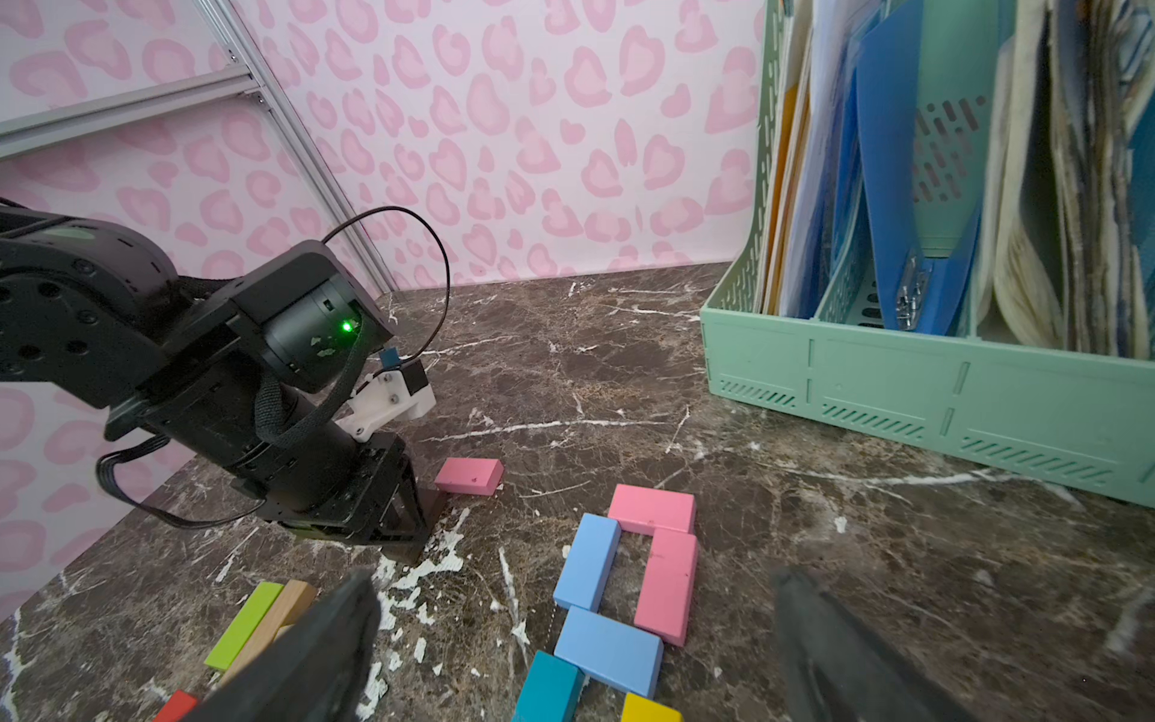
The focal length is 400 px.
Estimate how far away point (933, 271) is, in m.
0.392
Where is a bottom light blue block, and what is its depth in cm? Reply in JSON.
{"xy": [615, 653], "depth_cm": 23.9}
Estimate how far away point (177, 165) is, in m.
0.610
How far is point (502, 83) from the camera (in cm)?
55.9
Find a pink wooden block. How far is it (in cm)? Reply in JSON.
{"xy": [467, 475], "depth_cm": 38.2}
